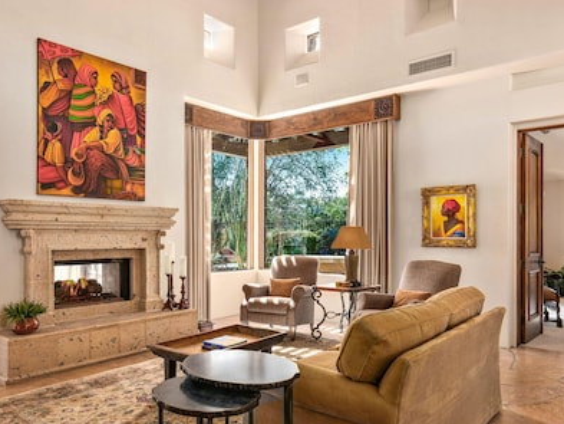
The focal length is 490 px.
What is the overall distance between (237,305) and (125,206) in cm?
275

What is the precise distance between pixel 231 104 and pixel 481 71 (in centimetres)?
341

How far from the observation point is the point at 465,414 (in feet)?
9.86

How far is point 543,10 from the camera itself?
5121 millimetres

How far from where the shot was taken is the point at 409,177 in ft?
21.5

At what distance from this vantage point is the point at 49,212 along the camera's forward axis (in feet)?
16.1

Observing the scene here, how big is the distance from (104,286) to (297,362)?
3.92 metres

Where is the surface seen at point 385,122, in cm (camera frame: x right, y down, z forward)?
(139, -120, 670)

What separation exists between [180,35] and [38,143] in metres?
2.51

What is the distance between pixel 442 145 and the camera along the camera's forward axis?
6.28 m

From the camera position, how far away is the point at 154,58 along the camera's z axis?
6.12 meters

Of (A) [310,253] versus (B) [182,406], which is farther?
(A) [310,253]

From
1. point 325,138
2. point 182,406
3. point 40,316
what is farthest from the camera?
point 325,138

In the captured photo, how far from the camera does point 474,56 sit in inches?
221

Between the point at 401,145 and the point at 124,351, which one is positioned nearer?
the point at 124,351

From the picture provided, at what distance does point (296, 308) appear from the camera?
6057mm

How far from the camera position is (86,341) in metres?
4.82

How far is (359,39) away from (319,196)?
2380mm

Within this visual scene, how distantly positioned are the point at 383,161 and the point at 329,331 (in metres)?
2.39

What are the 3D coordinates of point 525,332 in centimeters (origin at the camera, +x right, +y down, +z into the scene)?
(287, 142, 587)

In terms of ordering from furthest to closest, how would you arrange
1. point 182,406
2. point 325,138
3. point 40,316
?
point 325,138, point 40,316, point 182,406

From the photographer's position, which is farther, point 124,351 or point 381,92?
point 381,92

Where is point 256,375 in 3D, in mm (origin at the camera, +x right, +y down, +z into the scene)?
(-113, 712, 2142)
